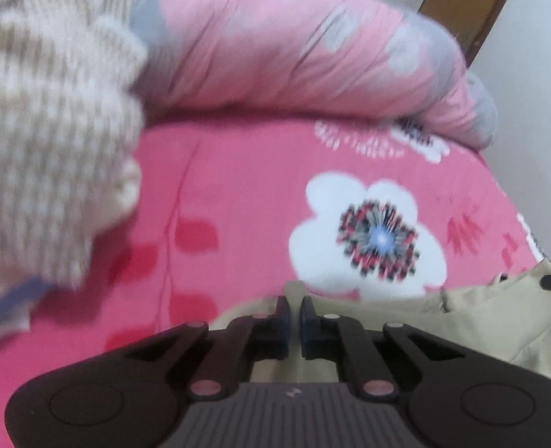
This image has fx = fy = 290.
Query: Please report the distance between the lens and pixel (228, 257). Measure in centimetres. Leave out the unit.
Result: 28.5
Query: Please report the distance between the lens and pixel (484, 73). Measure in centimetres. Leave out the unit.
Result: 114.9
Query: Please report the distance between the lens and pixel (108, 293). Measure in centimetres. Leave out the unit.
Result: 22.6
